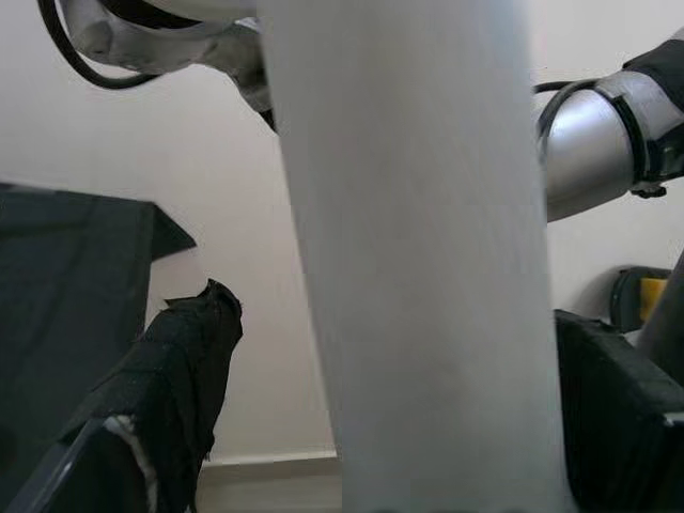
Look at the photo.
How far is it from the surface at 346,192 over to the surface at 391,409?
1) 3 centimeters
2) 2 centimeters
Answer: 1
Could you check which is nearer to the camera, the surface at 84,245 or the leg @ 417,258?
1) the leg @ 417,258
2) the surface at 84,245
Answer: 1
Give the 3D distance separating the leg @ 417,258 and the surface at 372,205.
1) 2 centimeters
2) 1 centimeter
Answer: 2
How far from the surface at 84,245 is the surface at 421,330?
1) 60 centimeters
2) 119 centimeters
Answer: 1
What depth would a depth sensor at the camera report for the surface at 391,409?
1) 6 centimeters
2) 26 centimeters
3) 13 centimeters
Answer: 1
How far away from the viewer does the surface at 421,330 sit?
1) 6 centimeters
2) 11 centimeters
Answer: 1
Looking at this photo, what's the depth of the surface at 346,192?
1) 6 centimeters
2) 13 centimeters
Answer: 1
